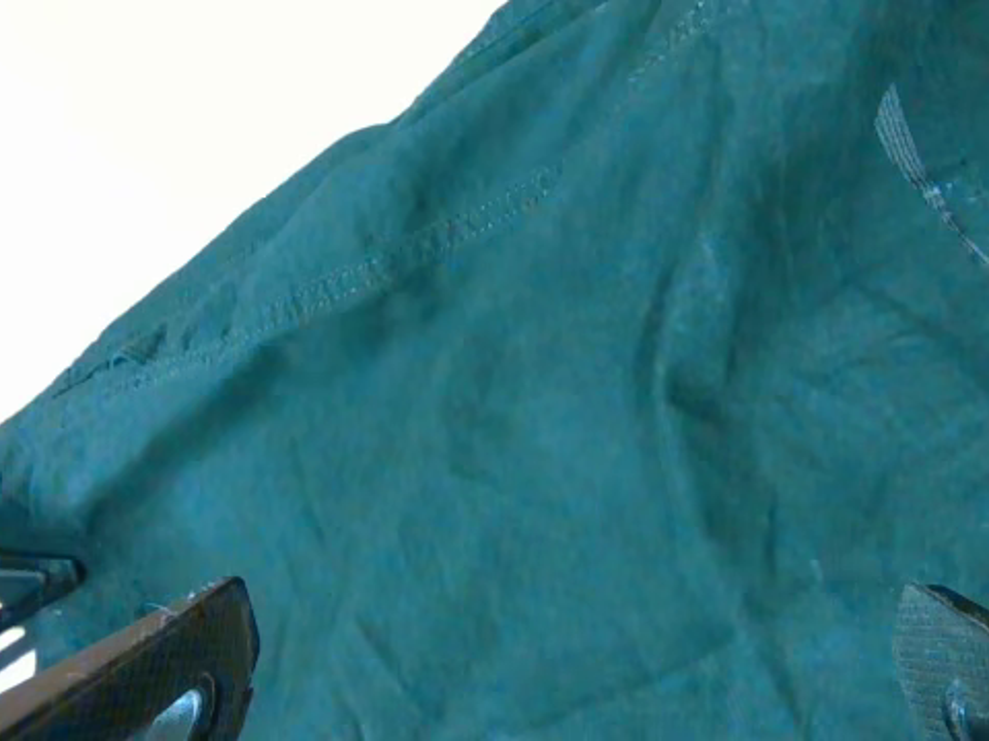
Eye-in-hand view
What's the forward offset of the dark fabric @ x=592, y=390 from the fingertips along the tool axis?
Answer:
around 14.4 centimeters
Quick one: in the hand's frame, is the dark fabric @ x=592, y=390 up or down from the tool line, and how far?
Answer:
down: 3.6 centimeters
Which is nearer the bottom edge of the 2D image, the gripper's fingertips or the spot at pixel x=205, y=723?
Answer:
the spot at pixel x=205, y=723
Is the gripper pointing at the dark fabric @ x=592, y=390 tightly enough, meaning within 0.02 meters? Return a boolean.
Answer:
false
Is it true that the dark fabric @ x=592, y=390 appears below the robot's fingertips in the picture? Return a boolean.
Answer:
false
